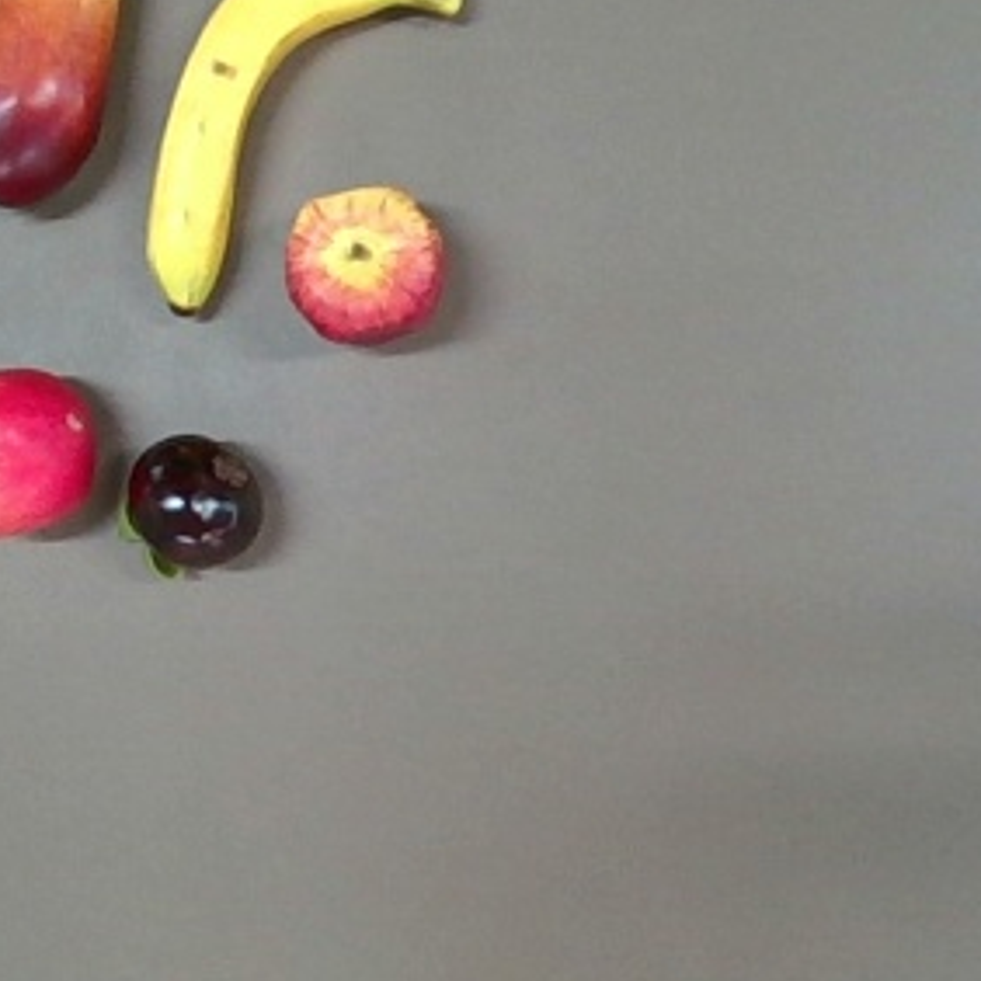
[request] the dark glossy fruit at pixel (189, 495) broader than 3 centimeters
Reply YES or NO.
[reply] YES.
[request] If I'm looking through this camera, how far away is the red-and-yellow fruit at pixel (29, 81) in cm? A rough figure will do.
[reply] That's 57 centimeters.
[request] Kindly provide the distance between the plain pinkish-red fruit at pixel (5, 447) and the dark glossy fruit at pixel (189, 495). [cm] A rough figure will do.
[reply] Close to 8 centimeters.
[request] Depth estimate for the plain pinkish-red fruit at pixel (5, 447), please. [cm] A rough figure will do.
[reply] Roughly 58 centimeters.
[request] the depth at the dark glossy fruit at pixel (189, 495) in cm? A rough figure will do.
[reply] 59 centimeters, roughly.
